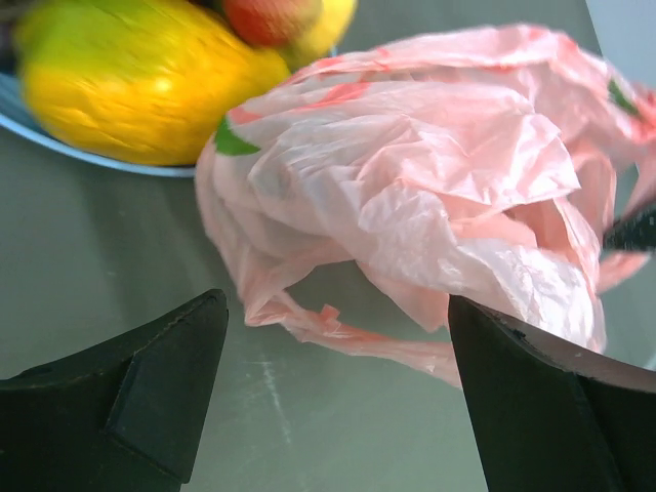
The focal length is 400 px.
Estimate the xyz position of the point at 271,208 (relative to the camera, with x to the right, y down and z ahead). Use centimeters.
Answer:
(-2.1, -1.3, 13.4)

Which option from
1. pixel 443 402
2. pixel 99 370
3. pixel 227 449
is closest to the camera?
pixel 99 370

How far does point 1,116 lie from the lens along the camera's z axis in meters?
0.14

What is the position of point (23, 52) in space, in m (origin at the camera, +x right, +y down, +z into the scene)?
(-0.101, -0.063, 0.129)

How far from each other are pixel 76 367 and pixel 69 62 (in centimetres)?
9.9

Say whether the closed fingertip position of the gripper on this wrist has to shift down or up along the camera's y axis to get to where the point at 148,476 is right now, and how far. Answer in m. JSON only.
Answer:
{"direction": "down", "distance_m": 0.032}

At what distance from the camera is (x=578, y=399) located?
0.07 m

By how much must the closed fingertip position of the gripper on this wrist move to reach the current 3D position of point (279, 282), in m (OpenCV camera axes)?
(-0.022, -0.005, 0.005)

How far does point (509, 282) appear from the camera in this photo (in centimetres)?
12.5

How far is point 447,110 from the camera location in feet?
0.48

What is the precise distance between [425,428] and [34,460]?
242 mm

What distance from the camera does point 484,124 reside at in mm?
145

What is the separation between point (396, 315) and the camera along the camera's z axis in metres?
0.26

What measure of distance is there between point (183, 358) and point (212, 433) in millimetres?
100

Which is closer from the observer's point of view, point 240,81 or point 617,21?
point 240,81

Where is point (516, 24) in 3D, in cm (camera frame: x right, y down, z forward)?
(19.7, -24.0, 42.7)

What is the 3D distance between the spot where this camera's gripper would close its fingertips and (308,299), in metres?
0.08

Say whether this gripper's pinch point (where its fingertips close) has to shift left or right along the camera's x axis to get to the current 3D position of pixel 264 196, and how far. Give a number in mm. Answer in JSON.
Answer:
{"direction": "left", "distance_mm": 24}

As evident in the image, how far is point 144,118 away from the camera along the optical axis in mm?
133

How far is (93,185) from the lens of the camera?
177 mm

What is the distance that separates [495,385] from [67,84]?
0.499 ft

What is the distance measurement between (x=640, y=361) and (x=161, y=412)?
0.54 m

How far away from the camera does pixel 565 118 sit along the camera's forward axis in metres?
0.19

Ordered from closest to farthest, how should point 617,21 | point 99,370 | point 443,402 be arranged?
point 99,370 < point 443,402 < point 617,21

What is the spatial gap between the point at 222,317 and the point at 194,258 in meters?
0.06

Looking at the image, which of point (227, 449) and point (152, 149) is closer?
point (152, 149)

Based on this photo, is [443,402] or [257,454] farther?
[443,402]
